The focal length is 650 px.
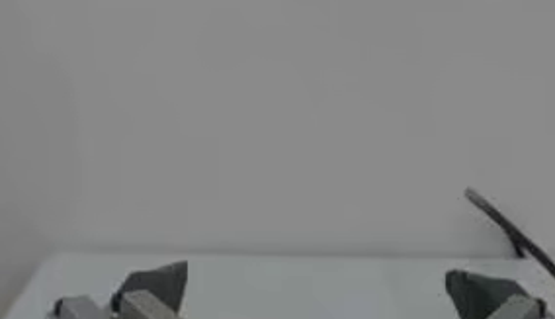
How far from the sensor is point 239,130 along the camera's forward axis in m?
0.564

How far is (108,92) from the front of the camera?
0.551m

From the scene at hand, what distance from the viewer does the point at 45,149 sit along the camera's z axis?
1.867 ft

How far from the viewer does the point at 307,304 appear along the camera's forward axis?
539 millimetres

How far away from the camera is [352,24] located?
528mm

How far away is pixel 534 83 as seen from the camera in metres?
0.548

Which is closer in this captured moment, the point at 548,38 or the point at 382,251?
the point at 548,38

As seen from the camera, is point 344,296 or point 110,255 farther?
point 110,255

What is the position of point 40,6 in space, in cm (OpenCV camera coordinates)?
(-19.5, -12.5, 52.2)

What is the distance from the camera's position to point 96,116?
1.831 feet

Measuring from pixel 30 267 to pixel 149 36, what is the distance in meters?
0.251

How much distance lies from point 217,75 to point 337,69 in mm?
101

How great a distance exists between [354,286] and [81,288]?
0.233 m

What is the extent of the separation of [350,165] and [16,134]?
11.62 inches

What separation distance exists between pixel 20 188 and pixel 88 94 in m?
0.111

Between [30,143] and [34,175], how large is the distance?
0.030 metres

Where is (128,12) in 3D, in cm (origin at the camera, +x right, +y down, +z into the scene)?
(-12.3, -12.1, 52.4)

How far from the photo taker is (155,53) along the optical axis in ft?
1.764

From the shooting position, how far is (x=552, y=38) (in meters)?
0.532

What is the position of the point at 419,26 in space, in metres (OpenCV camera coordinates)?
(0.118, -0.111, 0.528)
